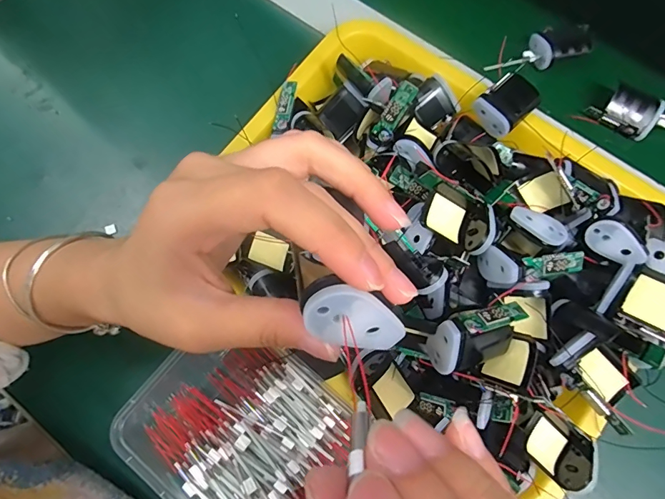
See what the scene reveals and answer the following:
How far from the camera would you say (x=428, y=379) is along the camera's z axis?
0.867 feet

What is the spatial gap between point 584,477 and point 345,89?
311 mm

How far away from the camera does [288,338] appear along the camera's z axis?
0.138 meters

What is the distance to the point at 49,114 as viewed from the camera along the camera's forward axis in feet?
1.236

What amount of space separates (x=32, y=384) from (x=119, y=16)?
1.132 feet

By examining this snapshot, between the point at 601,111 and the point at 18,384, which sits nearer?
the point at 18,384

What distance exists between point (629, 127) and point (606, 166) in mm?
74

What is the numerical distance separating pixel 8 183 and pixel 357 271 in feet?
1.347

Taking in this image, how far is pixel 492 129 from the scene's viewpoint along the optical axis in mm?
328

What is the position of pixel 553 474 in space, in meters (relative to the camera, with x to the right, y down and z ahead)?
(0.138, 0.140, 0.259)

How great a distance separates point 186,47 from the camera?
41.9cm

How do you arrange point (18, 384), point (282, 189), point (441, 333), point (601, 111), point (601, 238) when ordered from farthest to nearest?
1. point (601, 111)
2. point (18, 384)
3. point (601, 238)
4. point (441, 333)
5. point (282, 189)

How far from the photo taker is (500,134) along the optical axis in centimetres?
32.7

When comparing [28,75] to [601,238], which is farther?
[28,75]

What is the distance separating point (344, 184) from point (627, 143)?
0.357m

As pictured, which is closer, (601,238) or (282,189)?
(282,189)

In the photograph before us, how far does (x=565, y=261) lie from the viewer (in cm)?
24.8

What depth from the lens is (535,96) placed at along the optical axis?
324 millimetres

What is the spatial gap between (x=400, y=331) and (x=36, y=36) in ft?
1.522

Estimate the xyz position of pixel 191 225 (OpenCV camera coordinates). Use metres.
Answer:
(-0.042, -0.007, 0.123)

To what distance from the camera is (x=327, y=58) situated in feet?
1.147

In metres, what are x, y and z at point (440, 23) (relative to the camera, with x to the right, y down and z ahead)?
(0.133, -0.277, 0.510)

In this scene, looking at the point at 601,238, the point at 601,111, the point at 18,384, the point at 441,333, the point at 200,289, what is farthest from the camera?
the point at 601,111
